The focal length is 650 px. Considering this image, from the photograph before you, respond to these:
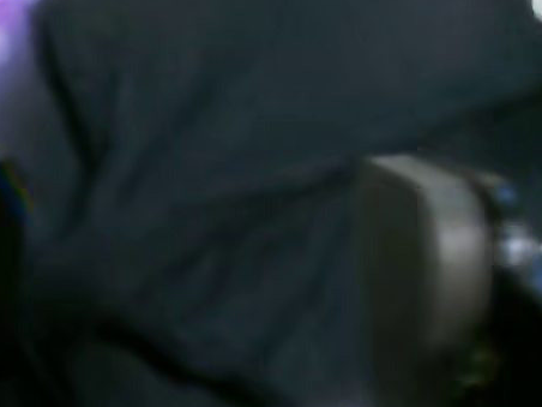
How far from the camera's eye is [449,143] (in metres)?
0.246

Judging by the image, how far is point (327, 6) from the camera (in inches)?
9.47

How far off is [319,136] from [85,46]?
0.081m

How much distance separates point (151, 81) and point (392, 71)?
0.092m

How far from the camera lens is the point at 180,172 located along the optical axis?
7.68 inches

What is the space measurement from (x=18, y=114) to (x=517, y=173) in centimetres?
18.2

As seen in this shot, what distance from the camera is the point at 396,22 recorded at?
25.1 centimetres

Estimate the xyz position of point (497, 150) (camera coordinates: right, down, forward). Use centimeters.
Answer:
(8.4, -2.0, 25.6)

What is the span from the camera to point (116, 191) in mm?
185

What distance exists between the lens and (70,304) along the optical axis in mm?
173

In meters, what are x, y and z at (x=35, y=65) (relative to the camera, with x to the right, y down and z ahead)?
(-0.072, -0.042, 0.191)

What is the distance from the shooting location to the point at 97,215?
181mm

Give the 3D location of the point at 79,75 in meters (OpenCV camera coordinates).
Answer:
(-0.058, -0.039, 0.193)

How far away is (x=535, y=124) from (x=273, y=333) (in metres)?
0.144

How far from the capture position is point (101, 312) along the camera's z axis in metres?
0.175

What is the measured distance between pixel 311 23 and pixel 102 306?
125 mm

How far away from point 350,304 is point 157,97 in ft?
0.287

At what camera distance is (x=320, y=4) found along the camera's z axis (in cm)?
23.9
